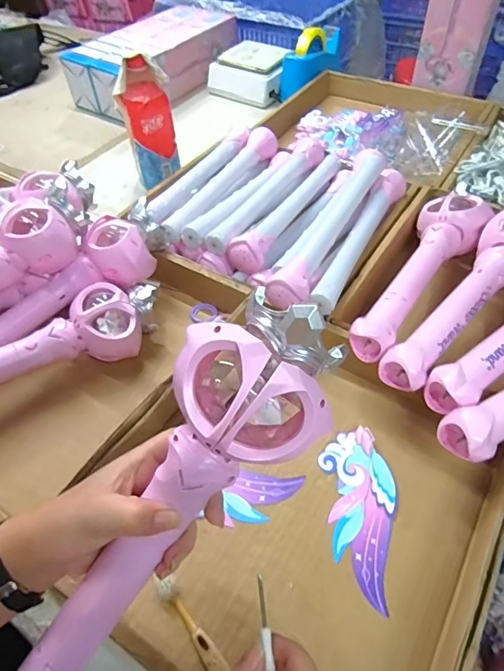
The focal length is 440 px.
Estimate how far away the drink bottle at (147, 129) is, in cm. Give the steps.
Edges: (127, 55), (168, 178)
Physical size ≈ 22.6 cm
Apparent size = √((168 - 127)² + (178 - 55)²) = 130 px
Distance = focal length · physical size / apparent size = 440 · 22.6 / 130 = 76.5 cm
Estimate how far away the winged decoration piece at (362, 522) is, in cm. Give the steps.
Edges: (356, 428), (385, 617)
Physical size ≈ 19.1 cm
Apparent size = √((385 - 356)² + (617 - 428)²) = 191 px
Distance = focal length · physical size / apparent size = 440 · 19.1 / 191 = 44.0 cm
